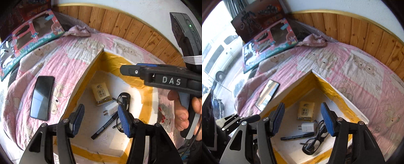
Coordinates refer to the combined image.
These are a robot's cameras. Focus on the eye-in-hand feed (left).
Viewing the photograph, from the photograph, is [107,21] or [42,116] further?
[107,21]

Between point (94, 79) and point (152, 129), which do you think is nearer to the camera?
point (152, 129)

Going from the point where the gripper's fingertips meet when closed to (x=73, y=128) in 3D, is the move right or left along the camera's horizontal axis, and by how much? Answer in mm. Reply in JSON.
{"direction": "left", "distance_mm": 27}

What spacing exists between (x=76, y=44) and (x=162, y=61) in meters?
0.740

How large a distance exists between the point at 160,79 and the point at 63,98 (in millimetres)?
275

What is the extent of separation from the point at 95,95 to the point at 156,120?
0.206 meters

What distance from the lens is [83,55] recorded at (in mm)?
358

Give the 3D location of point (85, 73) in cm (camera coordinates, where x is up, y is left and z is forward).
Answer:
(3.0, 3.8, 19.0)

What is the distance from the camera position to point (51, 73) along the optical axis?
0.278 meters

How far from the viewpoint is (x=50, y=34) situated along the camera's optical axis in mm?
293

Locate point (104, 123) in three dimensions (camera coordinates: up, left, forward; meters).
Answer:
(-0.131, -0.012, 0.242)

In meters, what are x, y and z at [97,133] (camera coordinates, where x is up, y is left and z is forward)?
(-0.156, 0.012, 0.217)

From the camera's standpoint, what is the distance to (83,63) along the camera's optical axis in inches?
13.26

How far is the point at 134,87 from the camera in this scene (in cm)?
32.4

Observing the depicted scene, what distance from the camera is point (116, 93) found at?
303mm

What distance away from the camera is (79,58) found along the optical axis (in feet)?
1.130

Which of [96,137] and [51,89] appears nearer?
[96,137]

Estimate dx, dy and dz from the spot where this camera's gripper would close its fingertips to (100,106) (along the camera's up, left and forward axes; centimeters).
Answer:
(-3.8, 0.2, 13.4)

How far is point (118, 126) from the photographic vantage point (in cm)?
24.0

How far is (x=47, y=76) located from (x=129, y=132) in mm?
327

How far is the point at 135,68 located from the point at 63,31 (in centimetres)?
45.6

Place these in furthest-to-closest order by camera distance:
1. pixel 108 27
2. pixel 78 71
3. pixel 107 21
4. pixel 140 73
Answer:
pixel 108 27 → pixel 107 21 → pixel 78 71 → pixel 140 73

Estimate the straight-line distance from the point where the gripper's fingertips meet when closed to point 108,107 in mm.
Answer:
129

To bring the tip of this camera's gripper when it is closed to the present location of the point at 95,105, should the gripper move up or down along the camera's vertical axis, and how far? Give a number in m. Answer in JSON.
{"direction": "down", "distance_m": 0.036}

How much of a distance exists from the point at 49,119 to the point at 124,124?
0.818 feet

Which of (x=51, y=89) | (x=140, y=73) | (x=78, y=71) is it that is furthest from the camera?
(x=78, y=71)

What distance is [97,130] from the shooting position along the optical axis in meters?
0.227
